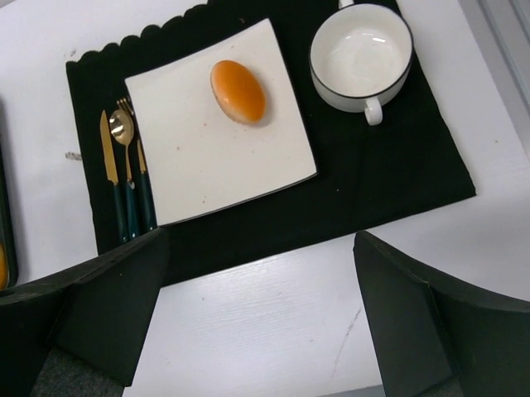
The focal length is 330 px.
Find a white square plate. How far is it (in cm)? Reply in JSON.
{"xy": [212, 163], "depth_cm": 40.9}
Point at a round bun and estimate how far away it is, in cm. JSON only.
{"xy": [238, 91], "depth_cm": 36.6}
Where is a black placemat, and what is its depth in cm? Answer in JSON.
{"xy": [398, 169], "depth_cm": 35.7}
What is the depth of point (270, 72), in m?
0.399
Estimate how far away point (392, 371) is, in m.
0.098
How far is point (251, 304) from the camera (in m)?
0.390
